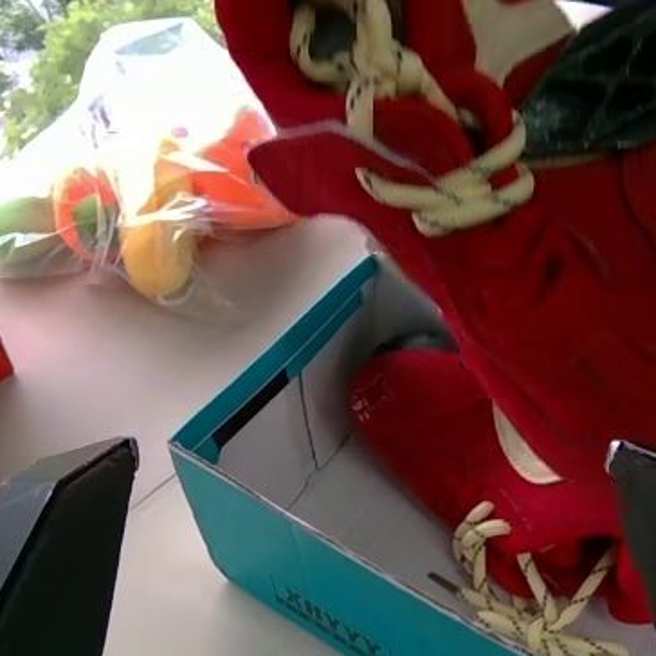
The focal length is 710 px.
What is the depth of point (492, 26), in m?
0.154
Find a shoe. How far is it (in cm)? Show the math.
Location: (420, 410)
Edges: (404, 350), (588, 597)
Apparent span = √((588 − 404)² + (597 − 350)²) = 308 px
Real span ≈ 11.5 cm
Depth = focal length × real span ÷ apparent span = 710 × 11.5 ÷ 308 = 26.5 cm
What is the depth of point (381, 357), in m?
0.295
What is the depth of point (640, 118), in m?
0.153
